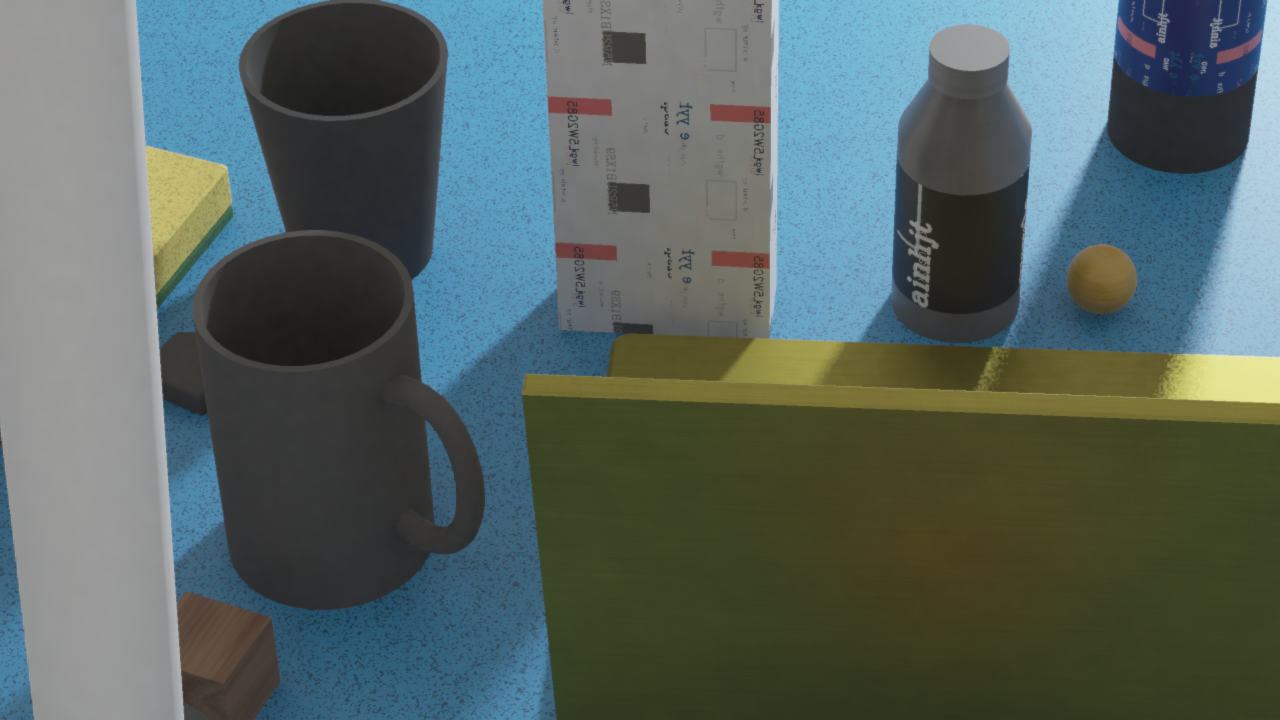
lens-to-ball located at column 1101, row 279 distance	122.0 cm
which farther the cube located at column 225, row 658 or the spot at pixel column 124, row 257	The cube located at column 225, row 658
depth at the mug located at column 327, row 427	106.8 cm
distance the cube located at column 225, row 658 to the spot at pixel column 315, row 632	6.1 cm
